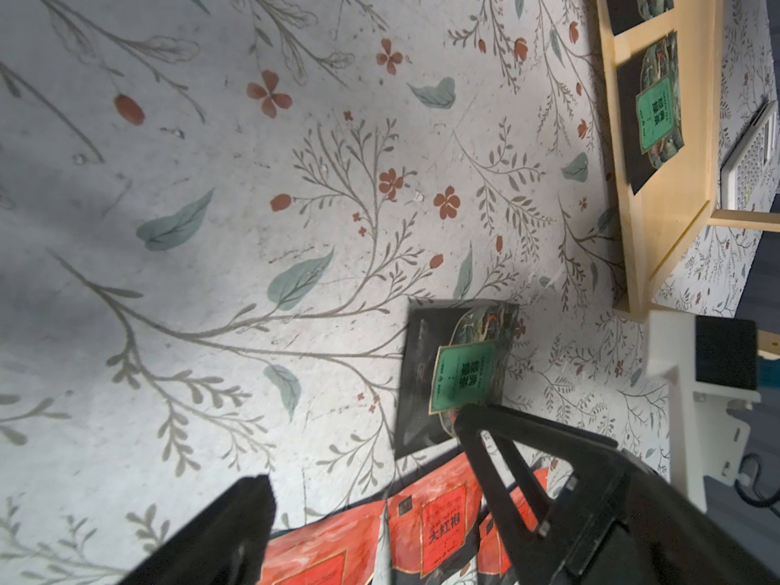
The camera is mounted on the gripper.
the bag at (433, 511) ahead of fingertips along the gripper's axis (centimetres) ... 8.5
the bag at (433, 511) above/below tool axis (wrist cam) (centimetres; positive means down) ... 13.5
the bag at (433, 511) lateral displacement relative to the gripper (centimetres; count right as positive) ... -0.7
